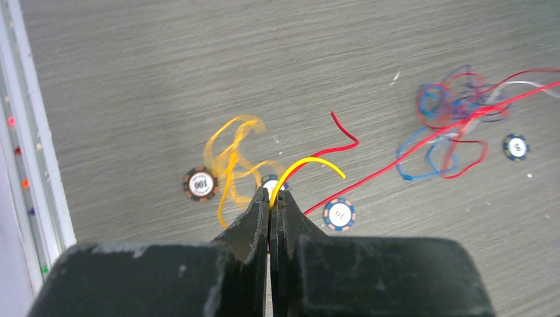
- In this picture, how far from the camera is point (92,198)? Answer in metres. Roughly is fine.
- It's about 0.31 m away.
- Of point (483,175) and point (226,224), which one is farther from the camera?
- point (483,175)
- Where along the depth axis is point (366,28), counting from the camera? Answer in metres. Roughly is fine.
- Around 0.39 m.
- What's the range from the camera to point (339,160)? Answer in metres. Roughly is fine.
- About 0.36 m.
